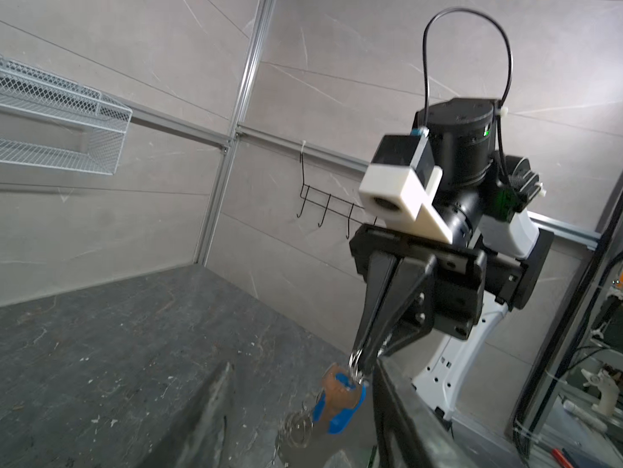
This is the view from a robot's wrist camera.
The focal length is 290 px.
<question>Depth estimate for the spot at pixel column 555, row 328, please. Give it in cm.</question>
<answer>66.7 centimetres.</answer>
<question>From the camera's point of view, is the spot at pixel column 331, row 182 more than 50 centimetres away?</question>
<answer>Yep.</answer>
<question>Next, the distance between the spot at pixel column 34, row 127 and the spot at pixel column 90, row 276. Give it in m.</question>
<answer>0.349 metres.</answer>
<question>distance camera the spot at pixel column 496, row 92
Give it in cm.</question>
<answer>68.5 centimetres.</answer>
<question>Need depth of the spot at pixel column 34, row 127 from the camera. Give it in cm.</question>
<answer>51.6 centimetres.</answer>
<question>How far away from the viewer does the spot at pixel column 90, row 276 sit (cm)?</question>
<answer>71.3 centimetres.</answer>
